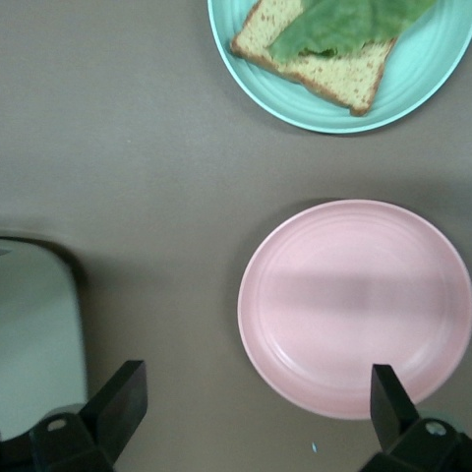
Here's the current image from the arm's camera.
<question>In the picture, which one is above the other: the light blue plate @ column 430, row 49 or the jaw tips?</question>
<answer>The light blue plate @ column 430, row 49</answer>
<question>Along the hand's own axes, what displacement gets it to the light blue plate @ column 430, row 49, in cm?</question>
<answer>12.3 cm right / 19.7 cm up / 14.3 cm forward</answer>
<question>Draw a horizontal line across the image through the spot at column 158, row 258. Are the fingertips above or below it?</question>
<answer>Below</answer>
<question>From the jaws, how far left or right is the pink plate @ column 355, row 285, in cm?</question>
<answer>7.5 cm right</answer>
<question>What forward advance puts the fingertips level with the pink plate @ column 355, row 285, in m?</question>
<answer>Around 0.180 m</answer>
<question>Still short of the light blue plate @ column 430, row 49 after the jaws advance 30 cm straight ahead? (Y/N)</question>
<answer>N</answer>
